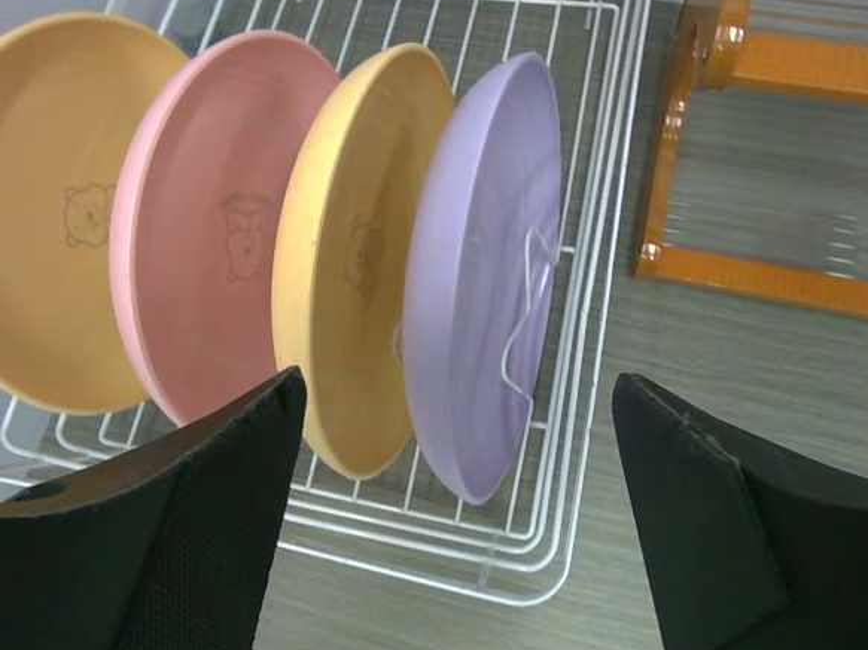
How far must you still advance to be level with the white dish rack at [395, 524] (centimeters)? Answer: 4.3 centimeters
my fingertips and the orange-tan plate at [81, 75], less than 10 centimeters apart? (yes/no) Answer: no
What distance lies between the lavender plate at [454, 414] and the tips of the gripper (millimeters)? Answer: 53 millimeters
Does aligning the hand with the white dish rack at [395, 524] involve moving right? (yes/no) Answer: no
